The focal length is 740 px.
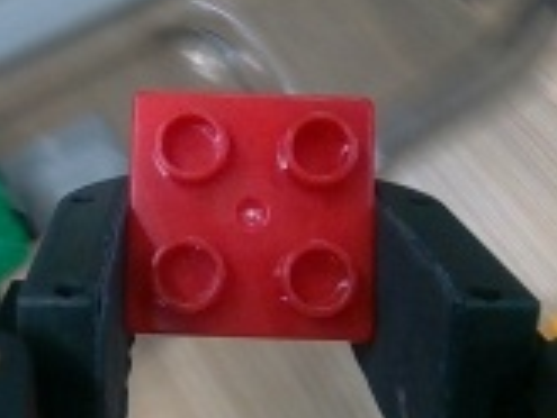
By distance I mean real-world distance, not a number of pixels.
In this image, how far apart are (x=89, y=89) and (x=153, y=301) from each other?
0.711ft

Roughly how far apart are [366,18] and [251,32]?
50 millimetres

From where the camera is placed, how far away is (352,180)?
0.102 metres

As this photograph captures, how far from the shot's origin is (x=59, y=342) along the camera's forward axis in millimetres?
73

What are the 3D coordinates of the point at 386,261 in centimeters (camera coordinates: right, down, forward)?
(1.3, 0.7, 9.6)

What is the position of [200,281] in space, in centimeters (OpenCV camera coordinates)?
(-1.1, 1.0, 10.1)

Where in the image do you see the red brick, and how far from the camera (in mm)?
(254, 214), 101 mm

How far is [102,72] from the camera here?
30.2 centimetres

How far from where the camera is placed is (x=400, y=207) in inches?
3.84

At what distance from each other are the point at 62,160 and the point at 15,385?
0.230 metres

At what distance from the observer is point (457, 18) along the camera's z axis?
33.1cm

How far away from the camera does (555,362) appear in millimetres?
75

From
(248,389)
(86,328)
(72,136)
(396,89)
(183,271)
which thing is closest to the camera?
(86,328)

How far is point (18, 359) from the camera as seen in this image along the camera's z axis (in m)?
0.069

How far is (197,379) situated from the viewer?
259mm

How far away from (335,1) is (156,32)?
8.0cm

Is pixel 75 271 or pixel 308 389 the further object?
pixel 308 389

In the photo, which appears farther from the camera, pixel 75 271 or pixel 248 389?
pixel 248 389
